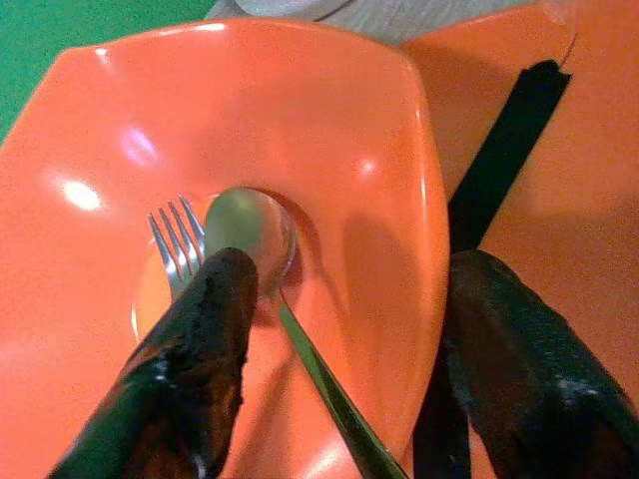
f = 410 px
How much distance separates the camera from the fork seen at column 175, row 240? Roughly 0.180 metres.
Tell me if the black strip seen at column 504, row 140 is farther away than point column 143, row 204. No.
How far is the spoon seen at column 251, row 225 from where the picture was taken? Roughly 0.155 metres.
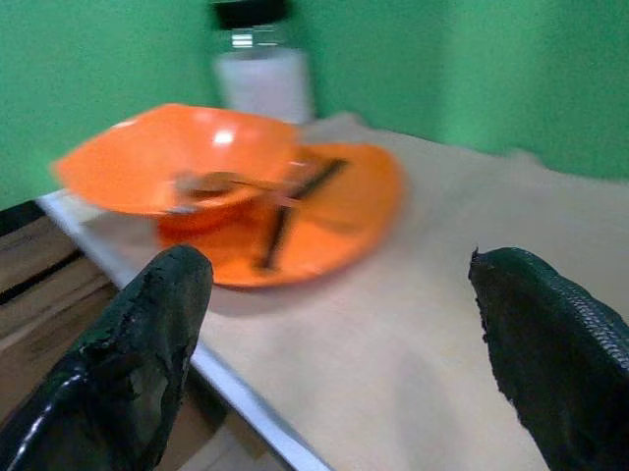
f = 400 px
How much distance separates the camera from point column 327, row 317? Roughly 0.259 metres.
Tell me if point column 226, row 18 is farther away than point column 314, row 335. Yes.
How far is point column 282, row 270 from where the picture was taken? Roughly 0.293 metres.
